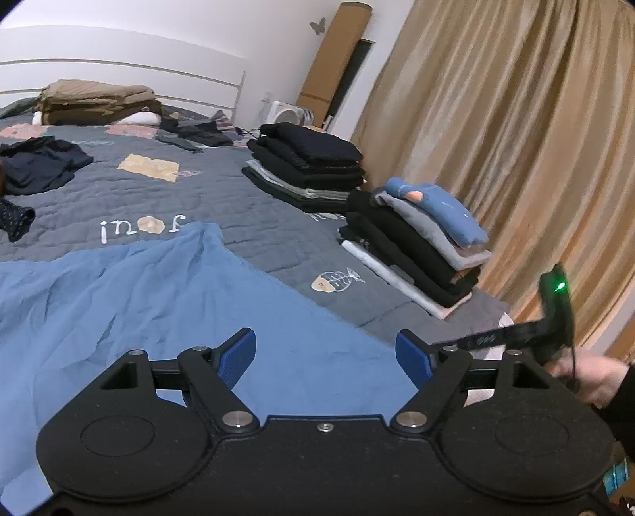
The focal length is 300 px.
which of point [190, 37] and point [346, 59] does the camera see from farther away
Point [346, 59].

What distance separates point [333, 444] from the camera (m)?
0.05 m.

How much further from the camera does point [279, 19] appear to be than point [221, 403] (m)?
1.46 m.

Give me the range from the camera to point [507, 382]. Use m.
0.07 m.

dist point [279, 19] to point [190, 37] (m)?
0.67 m.

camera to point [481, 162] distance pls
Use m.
1.32 m.

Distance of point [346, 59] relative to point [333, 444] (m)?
2.21 m.

